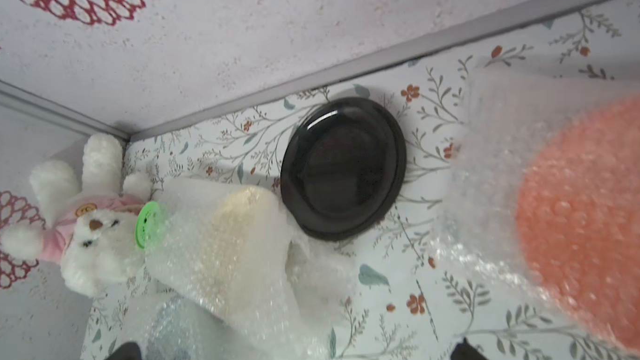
If a printed copy of the photo were rotated by 180 degrees twice, where would the bubble wrap at (595, 207) be, left or right?
right

Which side edge, right or left, would the plush rabbit leave the frame through if it took the longest horizontal path out?
right

Turned upside down by a half turn, would the image show the plush rabbit in its left half?
no

If one arm comes in from the left edge of the photo and another from the right, which arm is nearer to the bubble wrap at (595, 207), left or right?
right

